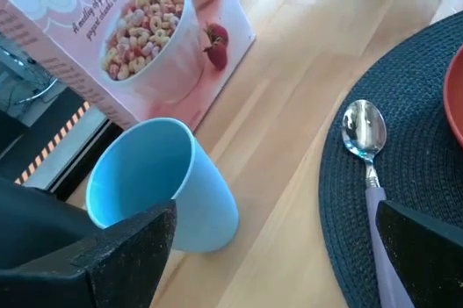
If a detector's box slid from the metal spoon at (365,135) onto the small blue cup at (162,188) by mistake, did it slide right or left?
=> left
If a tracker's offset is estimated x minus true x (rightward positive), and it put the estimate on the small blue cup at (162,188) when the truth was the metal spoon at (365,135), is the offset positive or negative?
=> negative
